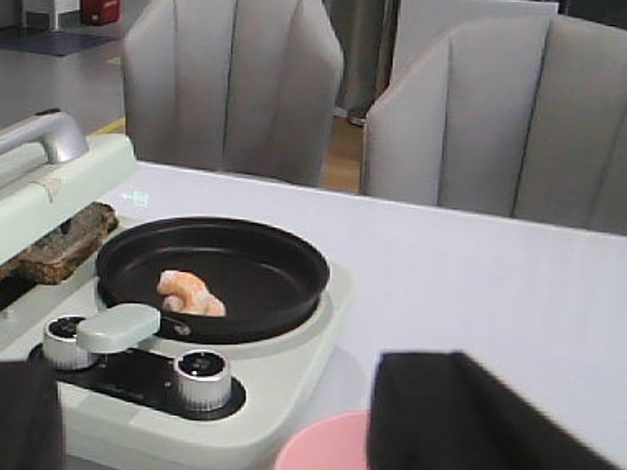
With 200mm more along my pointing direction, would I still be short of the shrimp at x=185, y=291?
yes
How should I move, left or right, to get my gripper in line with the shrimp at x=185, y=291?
left
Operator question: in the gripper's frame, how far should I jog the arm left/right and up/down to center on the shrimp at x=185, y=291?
left: 13mm and down: 177mm
